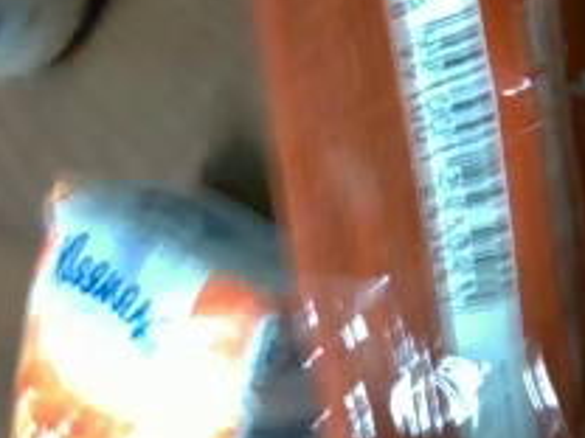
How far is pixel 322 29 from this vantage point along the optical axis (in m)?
0.107

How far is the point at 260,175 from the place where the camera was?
0.161m

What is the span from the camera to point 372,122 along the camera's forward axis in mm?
103

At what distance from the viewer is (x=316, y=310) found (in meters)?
0.111

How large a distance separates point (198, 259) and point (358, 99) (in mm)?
42

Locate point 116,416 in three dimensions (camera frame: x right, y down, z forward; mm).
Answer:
(-25, 30, 144)

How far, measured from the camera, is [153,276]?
13.9cm

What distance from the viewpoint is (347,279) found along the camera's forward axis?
107 mm

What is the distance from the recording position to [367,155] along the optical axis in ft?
0.342

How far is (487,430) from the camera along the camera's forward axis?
9.6 cm

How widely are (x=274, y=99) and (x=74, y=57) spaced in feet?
0.330

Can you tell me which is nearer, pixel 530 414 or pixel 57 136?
pixel 530 414

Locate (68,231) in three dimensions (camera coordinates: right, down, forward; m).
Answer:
(-0.033, 0.002, 0.152)

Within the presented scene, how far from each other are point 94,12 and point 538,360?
133mm

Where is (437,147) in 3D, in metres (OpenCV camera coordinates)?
(0.016, -0.008, 0.098)

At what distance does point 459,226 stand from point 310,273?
0.022 meters

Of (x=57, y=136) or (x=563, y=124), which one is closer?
(x=563, y=124)

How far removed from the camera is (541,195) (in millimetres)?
93

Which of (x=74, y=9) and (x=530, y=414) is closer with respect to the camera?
(x=530, y=414)

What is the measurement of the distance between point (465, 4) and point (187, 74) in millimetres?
87
